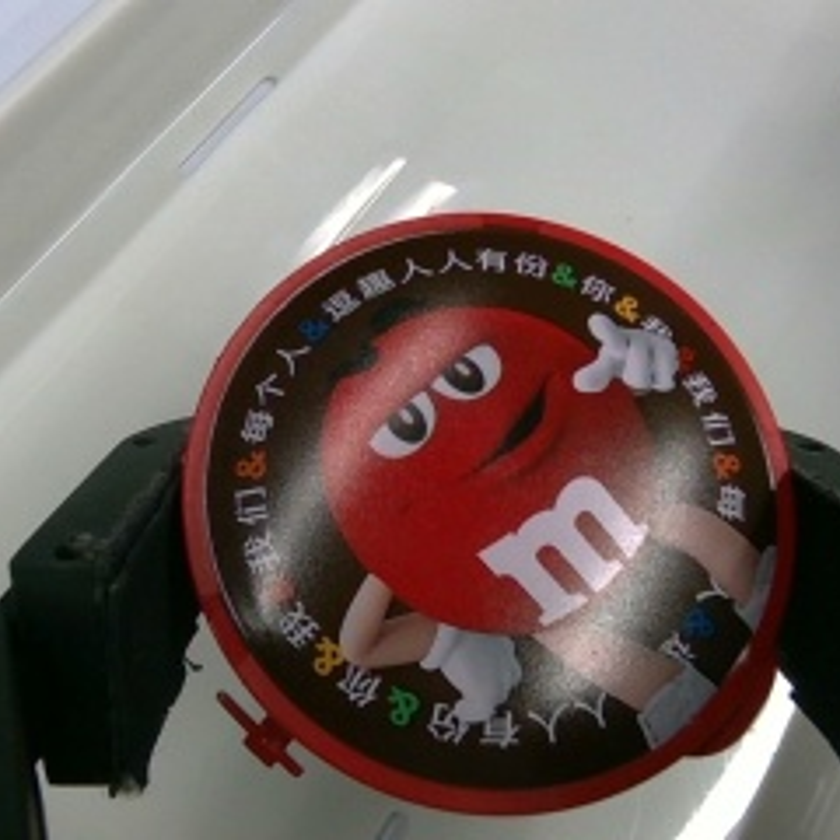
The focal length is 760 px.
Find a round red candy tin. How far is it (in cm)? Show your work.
Location: (488, 498)
Opposite edges: (187, 512), (789, 512)
Apparent size = 789 - 187 = 602 px
Real size ≈ 5.8 cm
Distance from the camera = focal length × real size / apparent size = 760 × 5.8 / 602 = 7.3 cm
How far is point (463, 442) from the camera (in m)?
0.074
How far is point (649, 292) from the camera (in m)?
0.081
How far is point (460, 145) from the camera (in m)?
0.187
